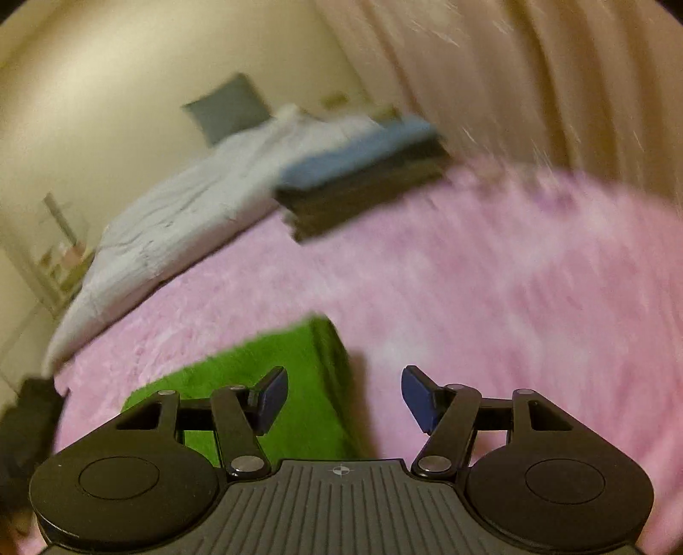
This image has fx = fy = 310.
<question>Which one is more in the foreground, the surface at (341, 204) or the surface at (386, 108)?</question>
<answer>the surface at (341, 204)</answer>
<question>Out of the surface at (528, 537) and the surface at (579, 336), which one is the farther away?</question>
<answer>the surface at (579, 336)</answer>
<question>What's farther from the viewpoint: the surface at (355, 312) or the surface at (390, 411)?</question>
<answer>the surface at (355, 312)</answer>
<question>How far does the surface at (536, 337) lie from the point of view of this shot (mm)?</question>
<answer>200 mm</answer>
